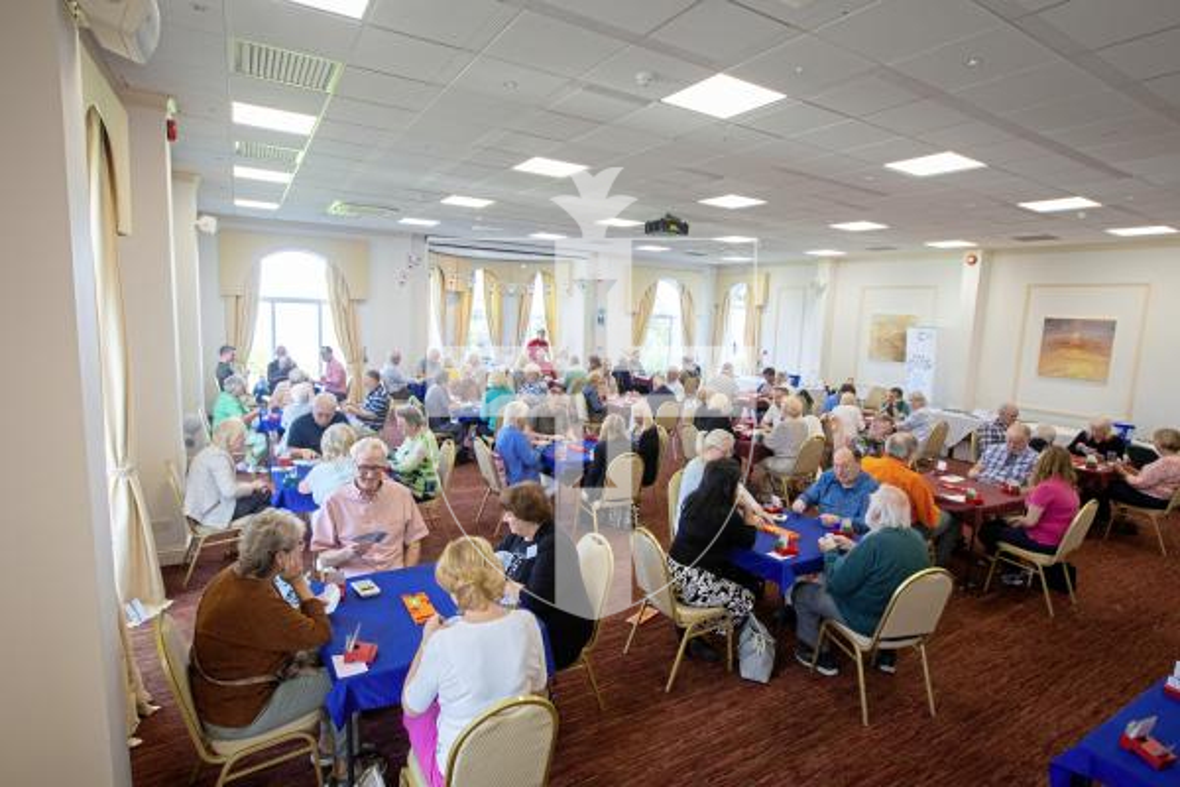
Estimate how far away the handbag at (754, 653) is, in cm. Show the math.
Opposite edges: (753, 614), (753, 682)
Actual span ≈ 39.4 cm
Apparent span = 682 − 614 = 68 px
Focal length ≈ 600 px
Distance from the camera = focal length × actual span ÷ apparent span = 600 × 39.4 ÷ 68 = 347.6 cm
